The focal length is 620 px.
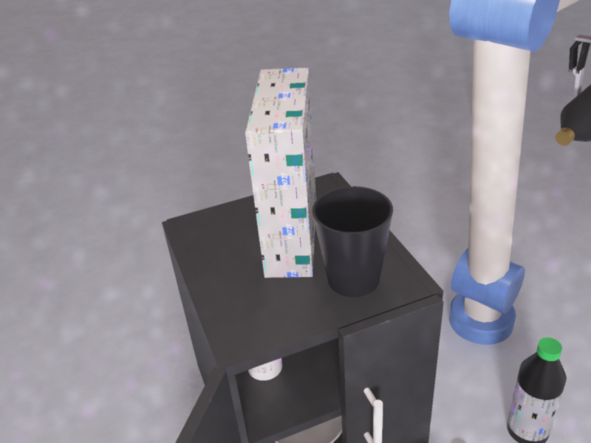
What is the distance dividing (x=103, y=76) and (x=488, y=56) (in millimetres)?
1675

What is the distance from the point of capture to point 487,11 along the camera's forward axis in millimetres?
672

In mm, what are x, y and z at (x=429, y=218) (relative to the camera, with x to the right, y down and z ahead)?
(295, -6, 1359)

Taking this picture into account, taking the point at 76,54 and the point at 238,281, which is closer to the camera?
the point at 238,281

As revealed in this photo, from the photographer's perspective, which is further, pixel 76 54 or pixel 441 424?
pixel 76 54

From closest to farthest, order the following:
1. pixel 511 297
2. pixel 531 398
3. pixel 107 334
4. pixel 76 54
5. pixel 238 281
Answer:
pixel 238 281, pixel 531 398, pixel 511 297, pixel 107 334, pixel 76 54

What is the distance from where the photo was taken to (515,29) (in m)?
0.66

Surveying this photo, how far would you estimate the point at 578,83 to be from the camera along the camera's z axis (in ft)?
4.10

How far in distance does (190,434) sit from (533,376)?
19.04 inches

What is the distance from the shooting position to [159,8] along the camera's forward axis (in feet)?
8.69

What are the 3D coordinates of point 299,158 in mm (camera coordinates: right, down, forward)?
(4, -68, 667)

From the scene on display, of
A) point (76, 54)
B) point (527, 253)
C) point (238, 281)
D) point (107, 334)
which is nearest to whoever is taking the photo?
point (238, 281)

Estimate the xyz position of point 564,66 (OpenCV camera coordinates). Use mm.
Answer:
(836, -482, 1922)

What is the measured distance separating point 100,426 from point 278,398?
0.35 m

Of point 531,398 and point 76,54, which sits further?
point 76,54

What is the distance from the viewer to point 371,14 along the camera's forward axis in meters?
2.41

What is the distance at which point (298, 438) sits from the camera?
925mm

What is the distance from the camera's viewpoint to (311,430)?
93.4cm

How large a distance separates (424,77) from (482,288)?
1.08 m

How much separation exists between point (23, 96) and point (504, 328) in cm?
168.8

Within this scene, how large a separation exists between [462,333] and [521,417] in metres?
0.21

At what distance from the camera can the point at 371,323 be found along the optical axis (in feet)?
2.31

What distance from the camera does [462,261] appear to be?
1.03 m
